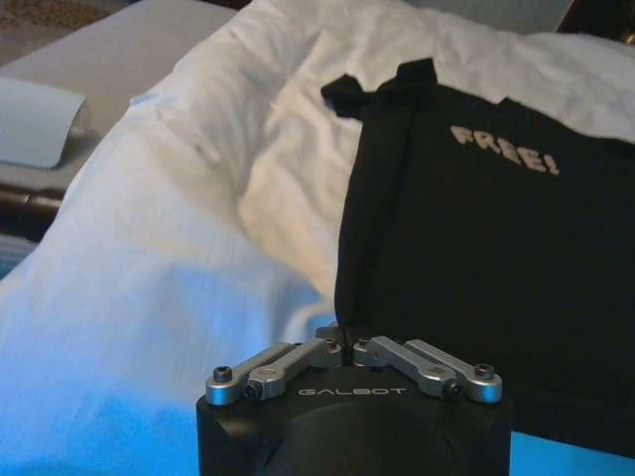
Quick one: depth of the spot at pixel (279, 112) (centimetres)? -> 53.4 centimetres
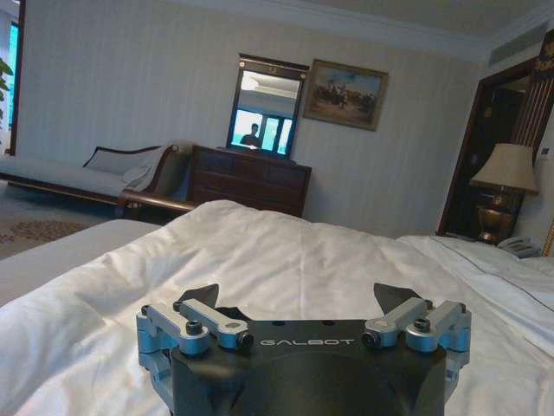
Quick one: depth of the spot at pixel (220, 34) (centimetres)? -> 357.4 centimetres
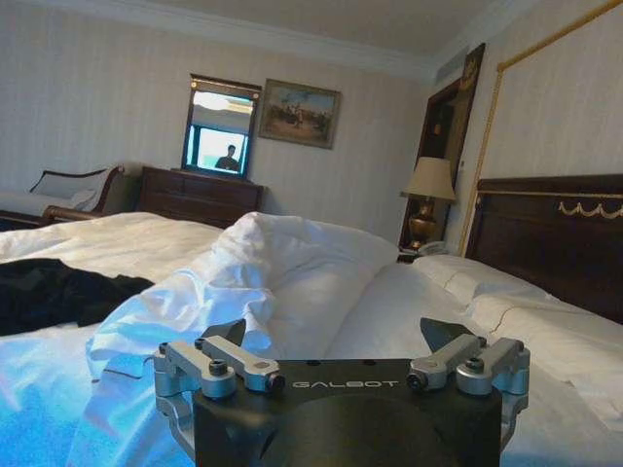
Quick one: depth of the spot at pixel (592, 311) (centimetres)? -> 147.4 centimetres
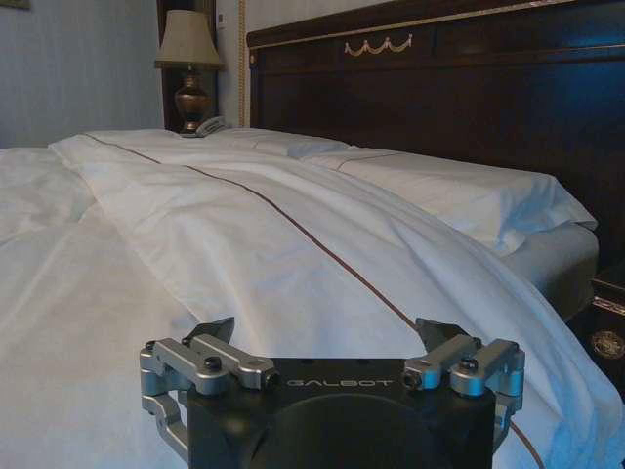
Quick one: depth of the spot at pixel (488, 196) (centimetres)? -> 80.2 centimetres
